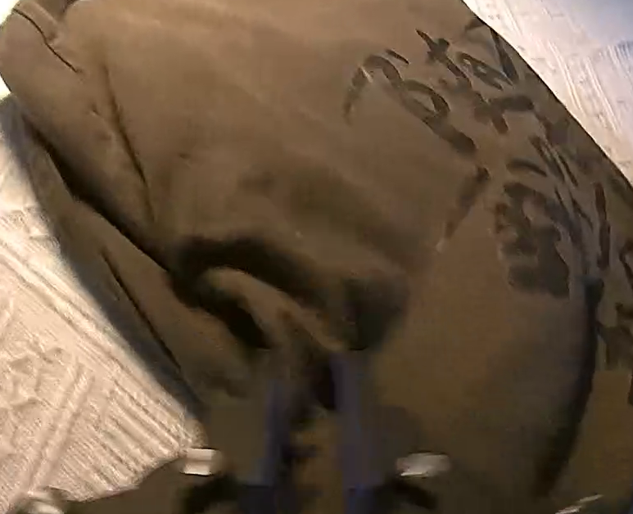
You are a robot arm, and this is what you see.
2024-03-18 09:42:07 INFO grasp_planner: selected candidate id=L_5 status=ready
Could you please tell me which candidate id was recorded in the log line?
The candidate id recorded in the log line is L_5.
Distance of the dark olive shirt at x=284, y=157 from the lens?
15.7 cm
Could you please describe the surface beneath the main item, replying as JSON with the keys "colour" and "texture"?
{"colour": "white or cream", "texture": "fabric with a raised pattern"}
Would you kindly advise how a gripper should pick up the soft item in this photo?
Gently pinch a raised fold of the fabric and lift slowly so that it doesn't slip or snag.
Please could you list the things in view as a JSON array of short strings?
["dark brownish-olive garment with black markings", "white textured cloth", "gripper jaws"]
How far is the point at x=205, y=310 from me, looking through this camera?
13.5 cm
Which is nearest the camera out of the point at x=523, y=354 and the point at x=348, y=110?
the point at x=523, y=354
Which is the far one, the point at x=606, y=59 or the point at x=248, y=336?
the point at x=606, y=59
